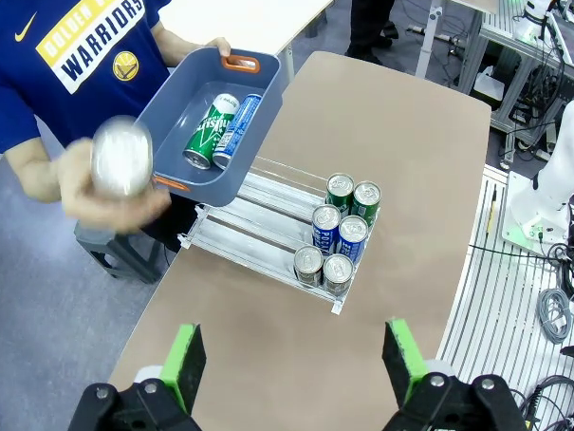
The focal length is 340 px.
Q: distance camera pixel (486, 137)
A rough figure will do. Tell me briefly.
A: Maybe 83 cm.
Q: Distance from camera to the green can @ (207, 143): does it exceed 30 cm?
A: yes
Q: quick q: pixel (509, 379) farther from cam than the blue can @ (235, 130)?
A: yes
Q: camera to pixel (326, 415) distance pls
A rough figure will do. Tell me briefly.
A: Close to 57 cm.
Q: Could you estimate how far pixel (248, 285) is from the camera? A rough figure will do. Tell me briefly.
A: The camera is 70 cm from pixel (248, 285).
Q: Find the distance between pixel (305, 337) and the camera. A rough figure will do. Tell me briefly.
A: The camera is 64 cm from pixel (305, 337).
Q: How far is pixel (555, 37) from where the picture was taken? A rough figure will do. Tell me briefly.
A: Looks like 123 cm.
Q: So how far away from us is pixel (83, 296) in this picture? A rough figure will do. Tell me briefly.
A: The camera is 164 cm from pixel (83, 296).
